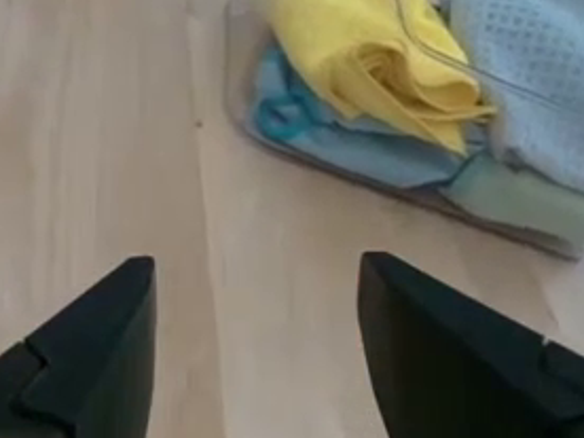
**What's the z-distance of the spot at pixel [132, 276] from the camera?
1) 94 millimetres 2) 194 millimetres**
1

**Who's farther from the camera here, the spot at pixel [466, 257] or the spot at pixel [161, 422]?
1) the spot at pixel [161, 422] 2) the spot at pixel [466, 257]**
2

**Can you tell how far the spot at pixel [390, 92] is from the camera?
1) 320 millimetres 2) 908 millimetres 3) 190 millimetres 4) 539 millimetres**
1

